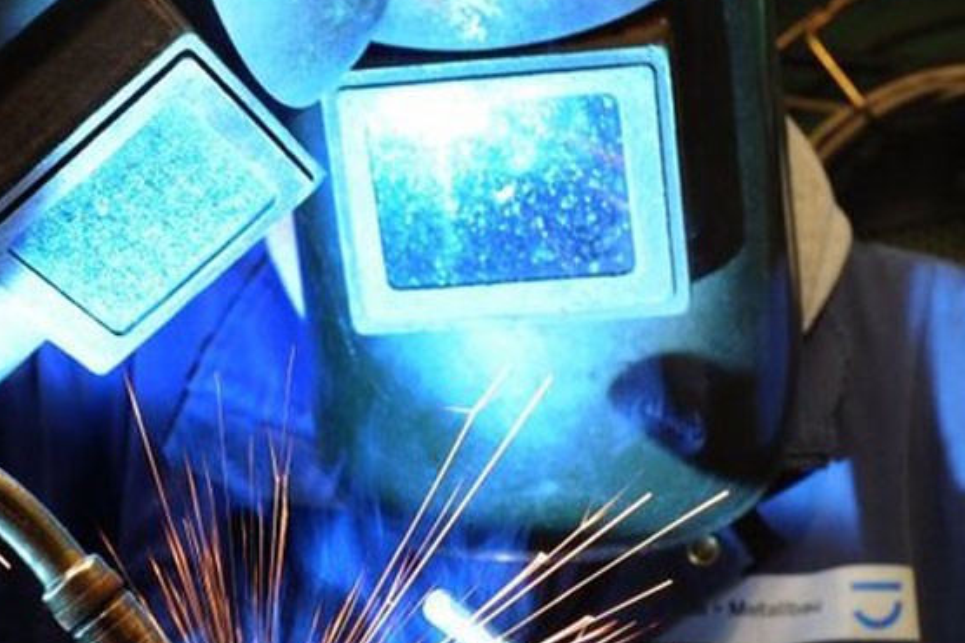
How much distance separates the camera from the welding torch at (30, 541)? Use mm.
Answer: Roughly 928 mm.
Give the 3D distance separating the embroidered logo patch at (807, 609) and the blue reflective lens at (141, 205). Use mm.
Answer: Roughly 514 mm.
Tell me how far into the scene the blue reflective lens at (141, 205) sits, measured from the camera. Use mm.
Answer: Roughly 1005 mm.
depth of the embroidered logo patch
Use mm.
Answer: Roughly 1376 mm.
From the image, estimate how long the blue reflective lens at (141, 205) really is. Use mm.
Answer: Roughly 110 mm.
